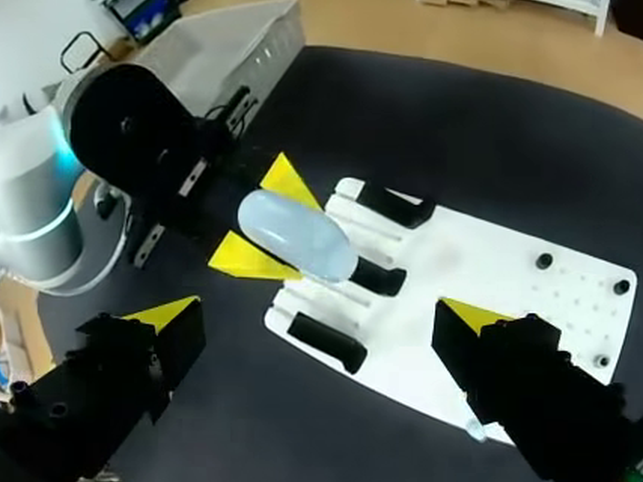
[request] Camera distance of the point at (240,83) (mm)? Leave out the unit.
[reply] 341
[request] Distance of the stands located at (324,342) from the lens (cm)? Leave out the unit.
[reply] 23.3
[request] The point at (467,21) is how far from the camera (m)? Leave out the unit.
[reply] 1.264
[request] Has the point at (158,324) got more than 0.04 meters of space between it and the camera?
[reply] Yes.
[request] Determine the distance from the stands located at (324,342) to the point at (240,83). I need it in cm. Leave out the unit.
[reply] 30.2
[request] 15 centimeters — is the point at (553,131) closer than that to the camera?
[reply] No.
